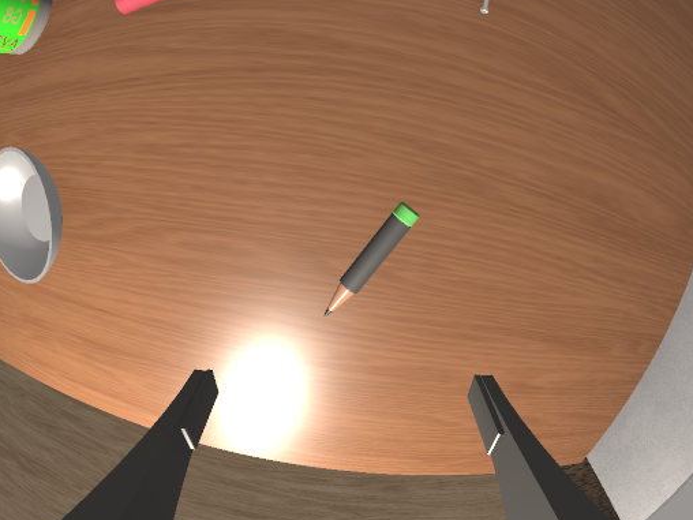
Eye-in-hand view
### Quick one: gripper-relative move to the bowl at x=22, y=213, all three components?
Left 28.5 cm, then up 5.1 cm, then forward 10.9 cm.

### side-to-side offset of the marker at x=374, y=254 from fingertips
Right 1.7 cm.

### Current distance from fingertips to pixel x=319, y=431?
About 18.4 cm.

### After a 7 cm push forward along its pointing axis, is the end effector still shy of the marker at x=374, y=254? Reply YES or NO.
YES.

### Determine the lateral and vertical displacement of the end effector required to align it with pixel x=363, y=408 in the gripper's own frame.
Right 1.5 cm, then down 12.3 cm.

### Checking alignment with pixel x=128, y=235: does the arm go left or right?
Left.

